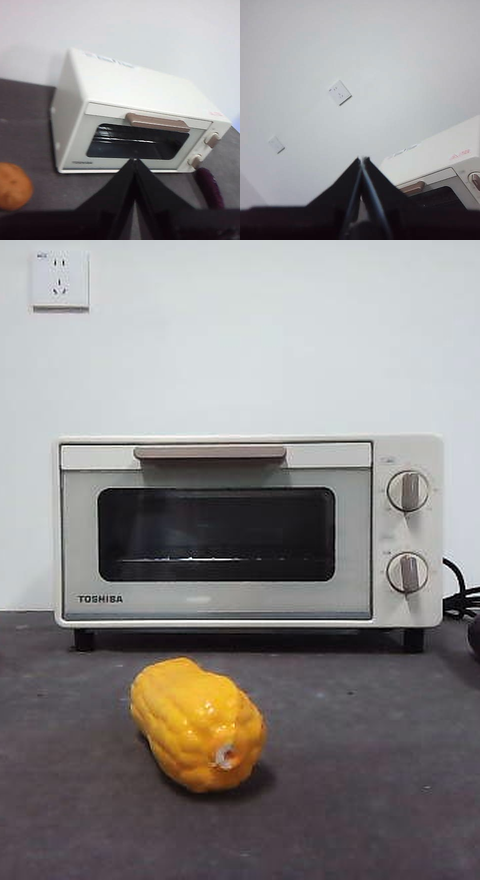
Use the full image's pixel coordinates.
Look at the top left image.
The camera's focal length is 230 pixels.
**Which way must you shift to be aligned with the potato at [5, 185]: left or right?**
left

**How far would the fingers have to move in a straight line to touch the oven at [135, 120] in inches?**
10

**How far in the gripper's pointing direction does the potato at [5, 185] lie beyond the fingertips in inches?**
7

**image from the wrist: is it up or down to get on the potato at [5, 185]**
down

